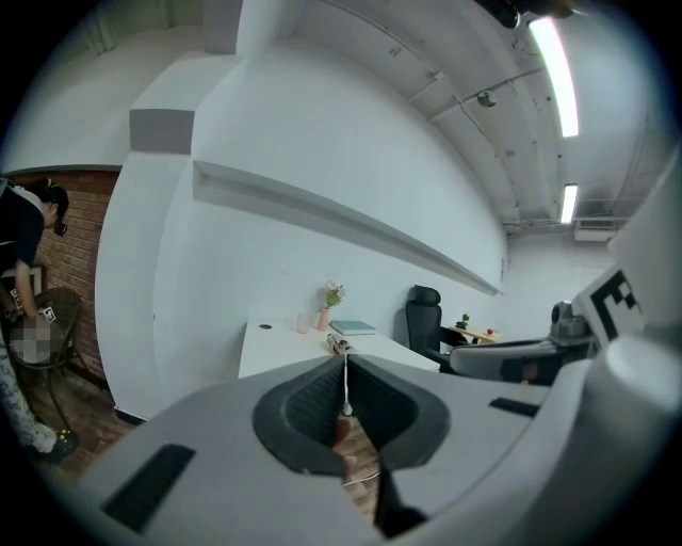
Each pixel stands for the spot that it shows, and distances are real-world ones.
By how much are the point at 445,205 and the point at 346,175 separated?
119.2 cm

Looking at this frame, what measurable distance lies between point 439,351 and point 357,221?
1379 mm

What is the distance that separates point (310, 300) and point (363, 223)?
0.635m

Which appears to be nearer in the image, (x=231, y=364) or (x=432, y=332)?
(x=231, y=364)

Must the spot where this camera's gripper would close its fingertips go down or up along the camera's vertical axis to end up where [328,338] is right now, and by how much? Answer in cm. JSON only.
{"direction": "down", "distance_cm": 23.1}

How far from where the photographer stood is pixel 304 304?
37.42 inches

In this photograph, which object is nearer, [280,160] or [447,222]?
[280,160]

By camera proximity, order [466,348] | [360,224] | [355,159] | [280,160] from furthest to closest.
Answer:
[360,224], [355,159], [280,160], [466,348]

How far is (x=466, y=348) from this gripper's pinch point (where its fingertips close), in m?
0.114

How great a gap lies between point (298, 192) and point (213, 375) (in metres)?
1.170

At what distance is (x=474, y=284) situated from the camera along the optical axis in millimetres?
2215

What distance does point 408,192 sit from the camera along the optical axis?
3.746ft

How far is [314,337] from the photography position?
771 millimetres

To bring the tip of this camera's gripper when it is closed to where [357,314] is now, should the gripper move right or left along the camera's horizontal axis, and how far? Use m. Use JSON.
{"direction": "right", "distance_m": 0.098}

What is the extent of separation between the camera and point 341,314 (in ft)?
3.525

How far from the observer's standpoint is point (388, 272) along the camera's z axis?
125.8 cm

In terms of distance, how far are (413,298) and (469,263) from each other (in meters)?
1.069

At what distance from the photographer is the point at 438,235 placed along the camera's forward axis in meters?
1.350

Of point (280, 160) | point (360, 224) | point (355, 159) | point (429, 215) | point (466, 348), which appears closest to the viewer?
point (466, 348)

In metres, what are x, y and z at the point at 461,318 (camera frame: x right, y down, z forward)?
(1.770, 0.675, 2.026)

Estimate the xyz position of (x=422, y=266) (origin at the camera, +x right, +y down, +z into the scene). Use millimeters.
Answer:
(775, -68, 1469)

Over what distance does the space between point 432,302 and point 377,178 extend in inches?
45.47

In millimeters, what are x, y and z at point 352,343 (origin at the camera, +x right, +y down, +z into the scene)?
(48, 364, 782)

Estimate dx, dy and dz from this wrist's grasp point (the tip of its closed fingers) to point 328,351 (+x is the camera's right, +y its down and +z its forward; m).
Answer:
(-0.069, 0.283, 0.538)

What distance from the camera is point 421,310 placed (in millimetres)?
1297

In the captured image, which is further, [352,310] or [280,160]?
[352,310]

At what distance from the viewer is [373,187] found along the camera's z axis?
97.1 centimetres
